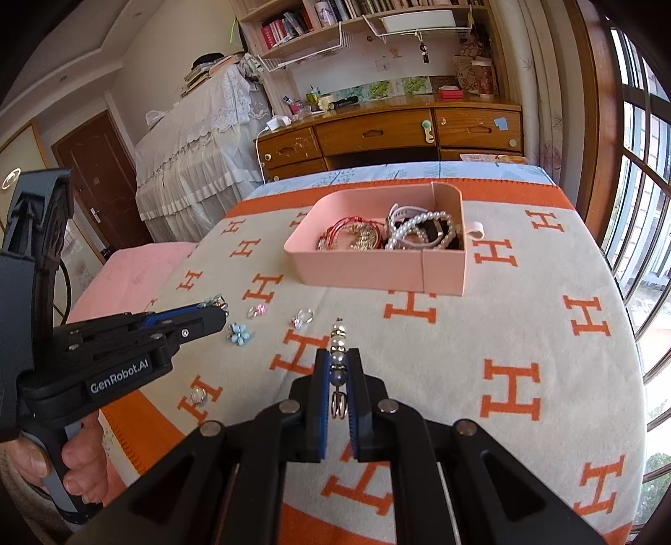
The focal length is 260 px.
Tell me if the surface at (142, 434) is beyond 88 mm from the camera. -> yes
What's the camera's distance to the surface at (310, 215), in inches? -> ~11.8 in
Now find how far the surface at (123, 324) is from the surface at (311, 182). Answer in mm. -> ~468 mm
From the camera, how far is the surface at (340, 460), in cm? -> ~14.4 cm
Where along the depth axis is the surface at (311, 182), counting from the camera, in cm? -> ~51.6 cm
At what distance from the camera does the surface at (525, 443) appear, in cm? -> ~10.9 cm
